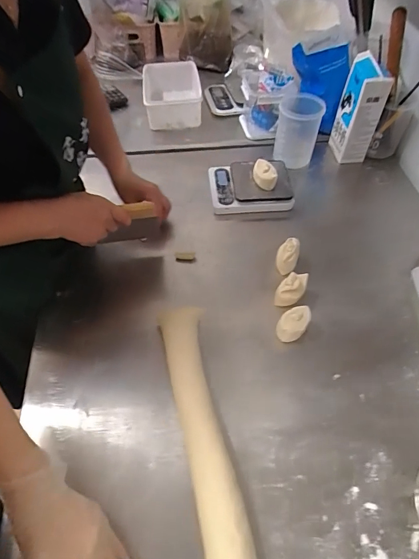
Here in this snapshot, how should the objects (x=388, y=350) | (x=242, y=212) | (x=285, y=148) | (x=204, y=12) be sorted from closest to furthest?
(x=388, y=350) < (x=242, y=212) < (x=285, y=148) < (x=204, y=12)

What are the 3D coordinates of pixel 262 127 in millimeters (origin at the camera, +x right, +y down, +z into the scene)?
(136, -386, 956)

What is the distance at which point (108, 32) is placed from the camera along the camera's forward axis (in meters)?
1.129

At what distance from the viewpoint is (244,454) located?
1.706 feet

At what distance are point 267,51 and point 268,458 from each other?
114.1cm

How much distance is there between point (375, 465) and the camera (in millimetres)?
511

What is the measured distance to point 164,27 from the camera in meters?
1.182

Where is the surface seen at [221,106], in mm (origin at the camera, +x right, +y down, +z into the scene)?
(32, -466, 1015)

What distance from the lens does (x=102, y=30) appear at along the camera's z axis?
1.125 m

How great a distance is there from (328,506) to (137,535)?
0.247m

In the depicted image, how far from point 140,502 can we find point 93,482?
0.232ft

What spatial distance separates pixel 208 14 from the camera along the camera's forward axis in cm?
107.4

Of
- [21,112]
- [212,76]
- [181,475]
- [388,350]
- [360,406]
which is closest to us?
[21,112]

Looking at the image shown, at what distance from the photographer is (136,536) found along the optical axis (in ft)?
1.569

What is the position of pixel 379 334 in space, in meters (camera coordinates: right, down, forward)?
(0.287, 0.093, 0.634)

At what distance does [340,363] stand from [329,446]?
0.130 m

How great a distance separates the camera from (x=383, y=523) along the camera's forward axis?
1.550 ft

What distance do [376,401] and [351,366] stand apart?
61 mm

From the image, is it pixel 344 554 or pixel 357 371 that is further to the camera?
pixel 357 371

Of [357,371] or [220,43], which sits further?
[220,43]

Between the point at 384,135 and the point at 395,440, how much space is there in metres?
0.684

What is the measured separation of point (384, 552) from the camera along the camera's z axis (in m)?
0.455

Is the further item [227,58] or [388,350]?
[227,58]
